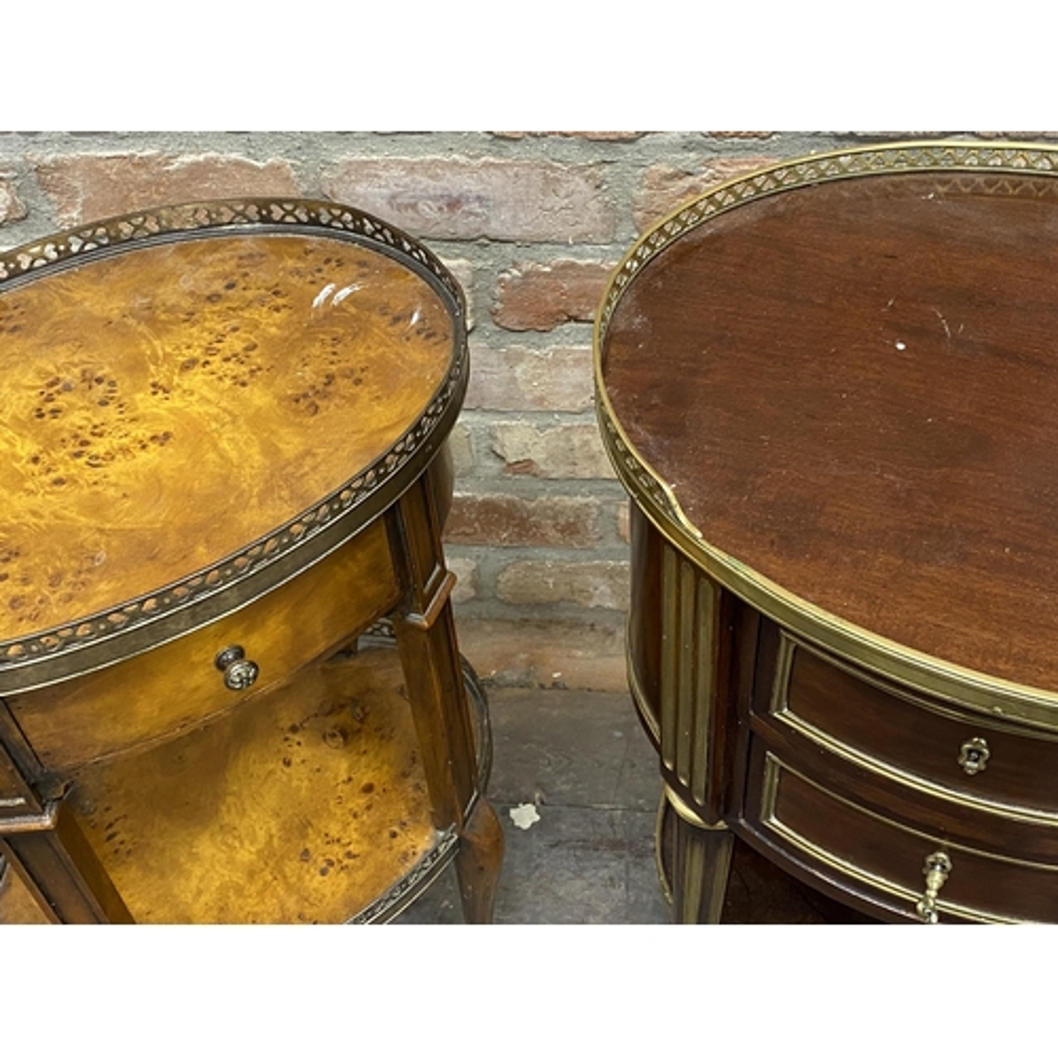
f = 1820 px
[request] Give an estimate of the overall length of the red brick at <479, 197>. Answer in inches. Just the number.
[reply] 8.3
